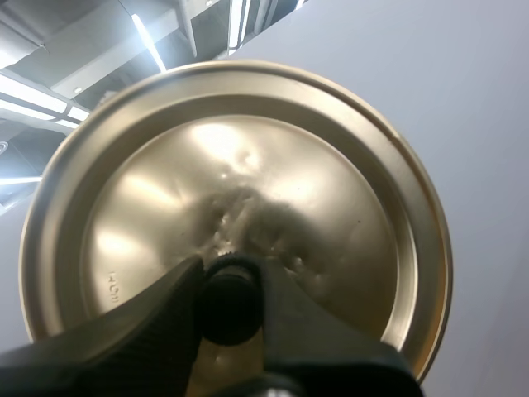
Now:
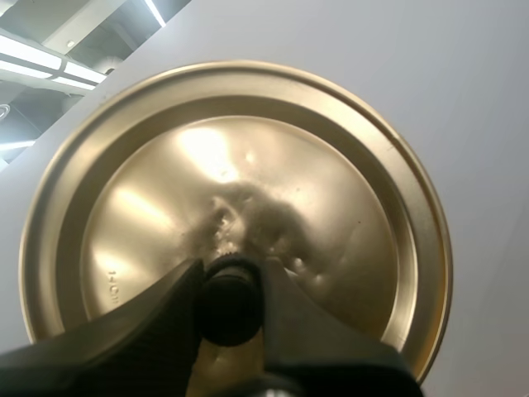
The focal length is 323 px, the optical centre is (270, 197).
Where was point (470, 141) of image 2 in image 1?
[456, 216]
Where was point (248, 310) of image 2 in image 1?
moved
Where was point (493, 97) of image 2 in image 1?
[476, 175]
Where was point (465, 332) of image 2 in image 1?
out of view
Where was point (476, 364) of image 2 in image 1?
out of view
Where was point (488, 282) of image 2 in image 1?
[479, 360]
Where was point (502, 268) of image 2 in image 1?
[493, 345]
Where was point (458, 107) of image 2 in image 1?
[444, 183]
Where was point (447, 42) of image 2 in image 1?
[432, 124]
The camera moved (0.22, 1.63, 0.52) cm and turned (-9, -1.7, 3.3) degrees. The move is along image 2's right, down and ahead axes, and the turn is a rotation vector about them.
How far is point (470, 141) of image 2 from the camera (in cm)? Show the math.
Match in image 1: (456, 216)
Lens distortion: small
Corrected for the turn = (456, 216) rotated by (9, 1.7, -3.3) degrees = (469, 154)
Shift in y = 154 - 141 = 13 px
Pixels from centre = 154 - 197 = -43 px
Depth = (focal length * move down - pixels from centre * move ahead) / shift = (323 * 1.63 - (-43) * 0.52) / 13 = (526.49 - (-22.36)) / 13 = 548.85 / 13 = 42.2 cm
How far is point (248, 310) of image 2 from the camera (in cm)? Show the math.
Match in image 1: it moved, so can't triangulate
Estimated depth ≈ 11.3 cm
